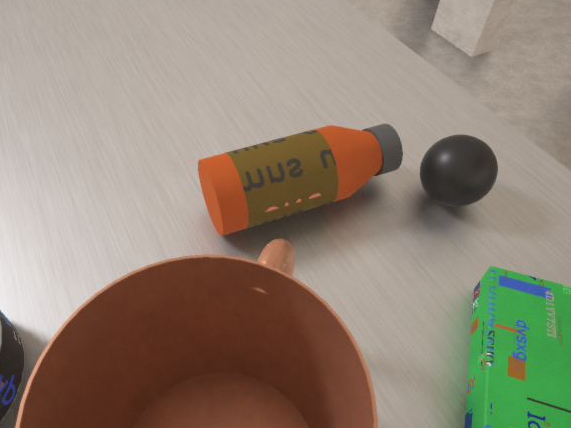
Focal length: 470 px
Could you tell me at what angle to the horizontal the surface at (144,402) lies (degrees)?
approximately 86°
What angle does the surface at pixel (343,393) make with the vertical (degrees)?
approximately 1°
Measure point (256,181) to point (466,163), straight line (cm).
approximately 11.8 cm
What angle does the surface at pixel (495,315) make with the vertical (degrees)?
approximately 88°
